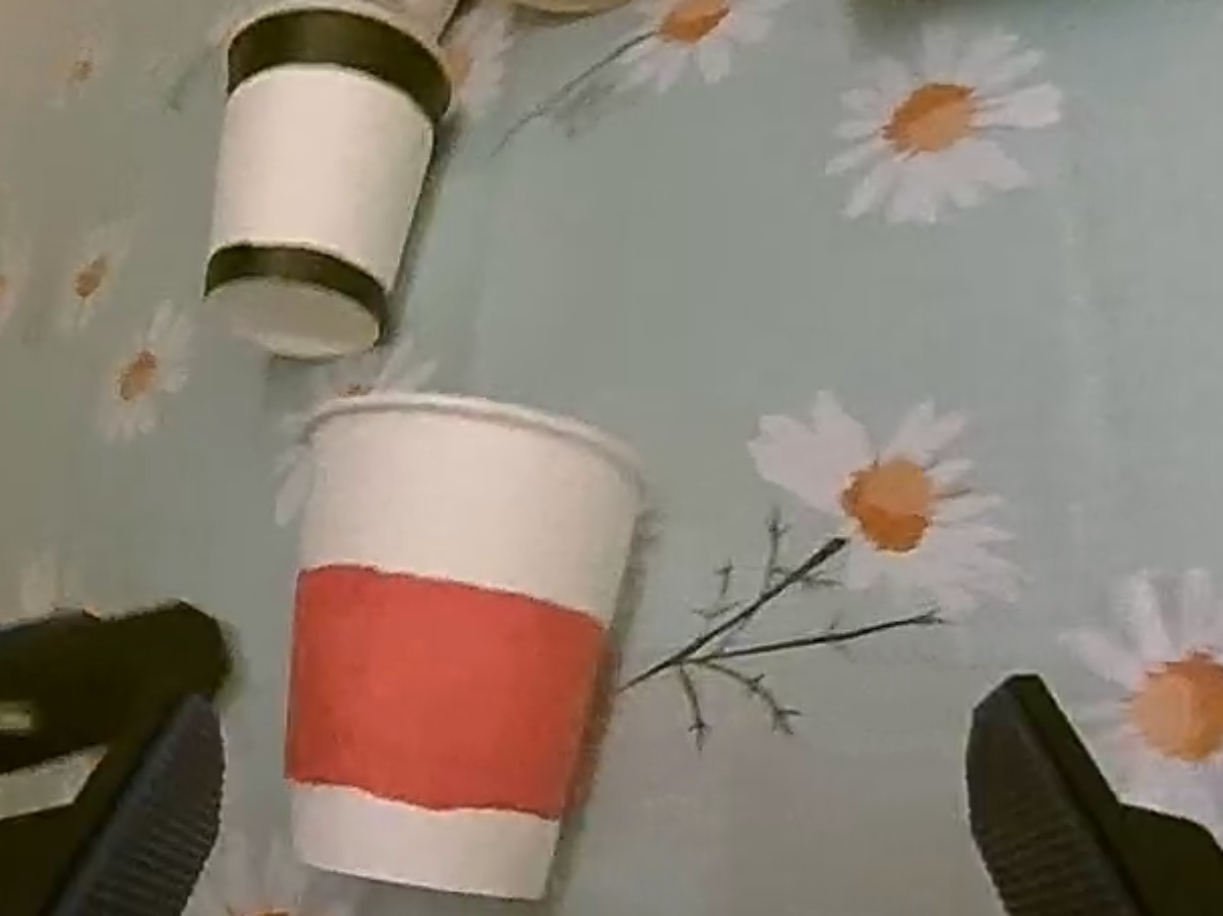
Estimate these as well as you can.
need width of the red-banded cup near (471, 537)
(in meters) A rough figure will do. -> 0.06 meters wide.
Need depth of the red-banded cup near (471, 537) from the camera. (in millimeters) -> Roughly 229 millimeters from the viewpoint.
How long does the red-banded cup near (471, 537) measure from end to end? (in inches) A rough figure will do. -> around 4 inches
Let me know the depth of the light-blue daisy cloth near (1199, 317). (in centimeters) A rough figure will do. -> It's roughly 22 centimeters from the lens.
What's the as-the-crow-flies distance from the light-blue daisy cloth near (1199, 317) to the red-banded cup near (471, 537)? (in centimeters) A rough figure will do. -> approx 15 centimeters
